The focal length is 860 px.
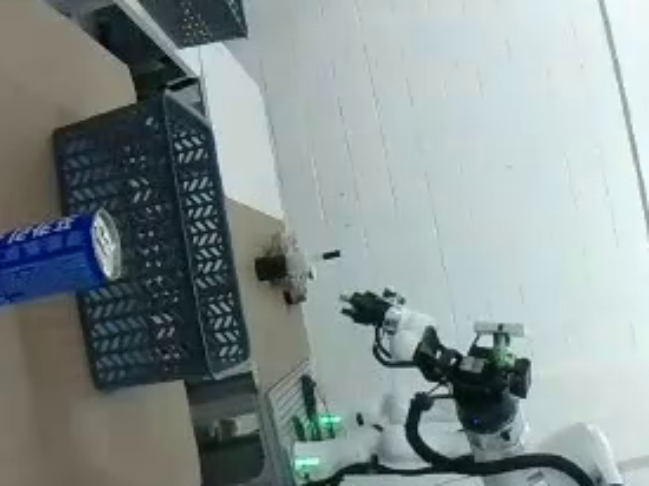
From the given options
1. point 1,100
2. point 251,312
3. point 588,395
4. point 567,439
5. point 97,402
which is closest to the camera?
point 1,100

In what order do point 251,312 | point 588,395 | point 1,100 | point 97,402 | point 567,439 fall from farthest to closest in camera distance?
point 588,395 → point 251,312 → point 567,439 → point 97,402 → point 1,100

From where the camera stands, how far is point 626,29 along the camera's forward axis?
12.979 feet

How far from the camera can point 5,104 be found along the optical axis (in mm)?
753

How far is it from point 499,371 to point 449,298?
10.194 ft

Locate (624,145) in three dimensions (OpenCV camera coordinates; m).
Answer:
(1.436, -0.504, 3.981)

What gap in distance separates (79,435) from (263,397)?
5.923 ft

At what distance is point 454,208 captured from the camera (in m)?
4.125

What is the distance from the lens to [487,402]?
1066mm

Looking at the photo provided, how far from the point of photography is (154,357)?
2.763ft

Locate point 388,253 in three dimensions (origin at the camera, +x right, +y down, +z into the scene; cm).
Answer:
(30.9, 5.0, 417.9)

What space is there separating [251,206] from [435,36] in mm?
1742

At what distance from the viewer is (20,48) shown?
2.636 ft

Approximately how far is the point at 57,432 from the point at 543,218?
140.99 inches

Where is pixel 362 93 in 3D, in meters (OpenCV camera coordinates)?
(0.176, -0.739, 4.182)

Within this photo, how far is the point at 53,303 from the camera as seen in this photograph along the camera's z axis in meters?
0.791

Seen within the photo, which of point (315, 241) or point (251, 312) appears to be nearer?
point (251, 312)

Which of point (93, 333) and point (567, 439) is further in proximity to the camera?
point (567, 439)

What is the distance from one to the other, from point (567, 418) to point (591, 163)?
4.159 ft

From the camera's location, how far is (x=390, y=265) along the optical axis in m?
4.179

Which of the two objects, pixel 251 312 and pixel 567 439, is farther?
pixel 251 312

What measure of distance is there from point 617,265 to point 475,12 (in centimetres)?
141.8

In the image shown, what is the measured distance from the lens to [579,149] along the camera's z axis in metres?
4.020
